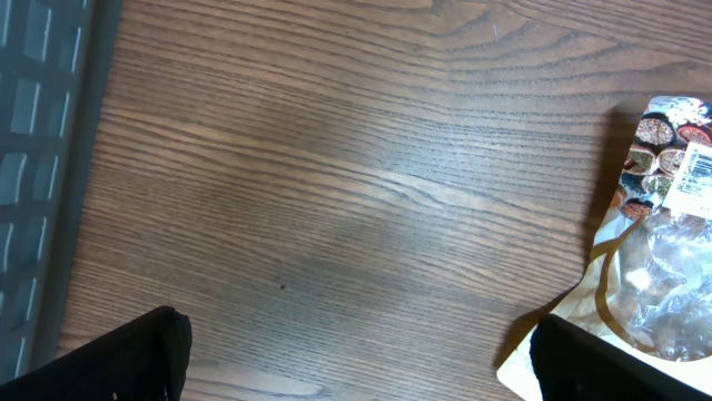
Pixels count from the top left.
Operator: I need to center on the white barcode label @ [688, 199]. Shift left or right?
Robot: right
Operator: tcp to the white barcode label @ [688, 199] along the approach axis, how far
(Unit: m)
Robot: 0.114 m
